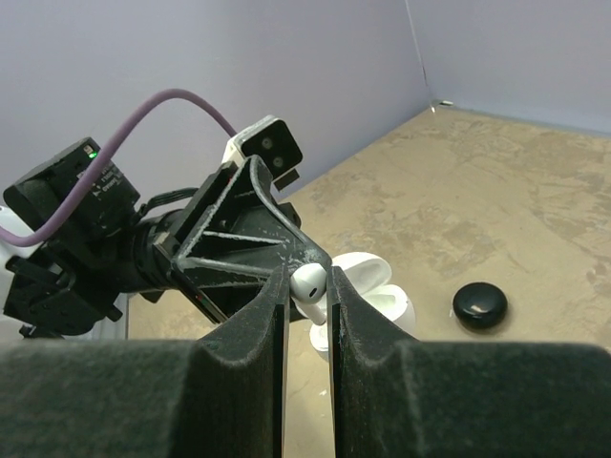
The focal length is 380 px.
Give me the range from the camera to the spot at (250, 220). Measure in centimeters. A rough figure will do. 22
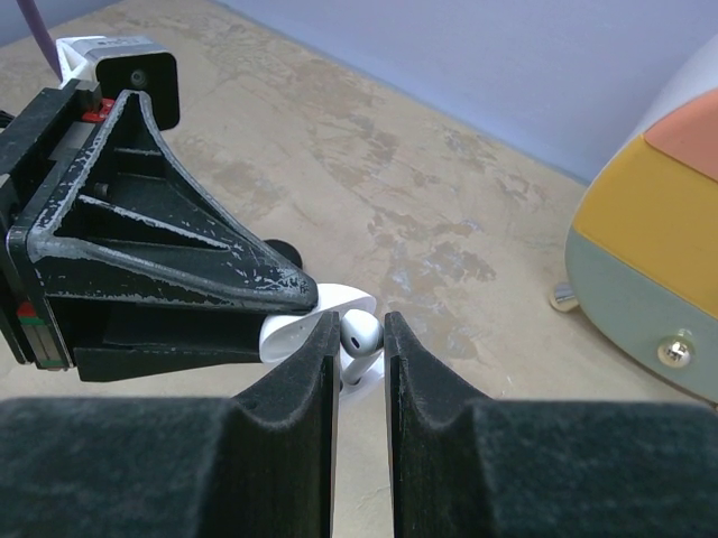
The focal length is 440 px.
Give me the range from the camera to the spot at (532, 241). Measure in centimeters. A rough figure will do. 43
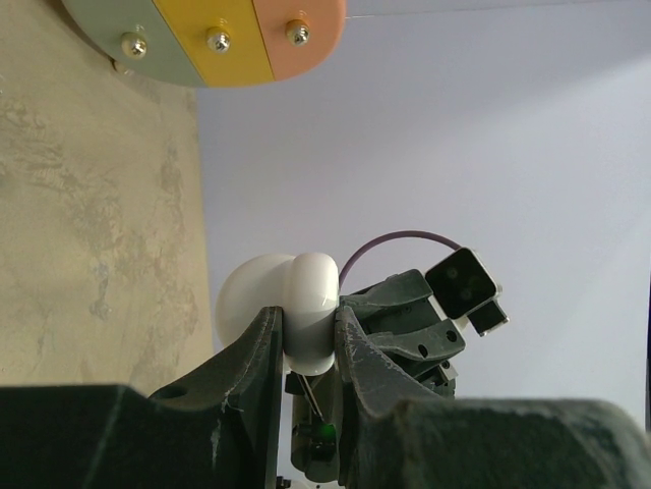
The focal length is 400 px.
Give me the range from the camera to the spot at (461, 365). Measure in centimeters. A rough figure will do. 80
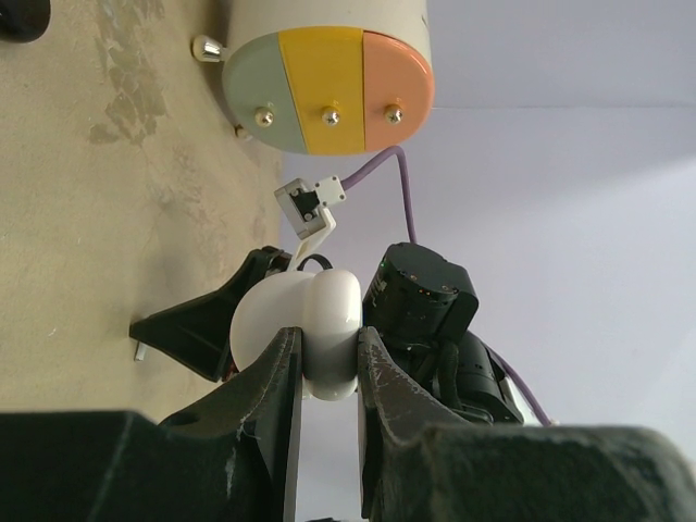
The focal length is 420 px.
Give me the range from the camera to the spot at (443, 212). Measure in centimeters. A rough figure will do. 89
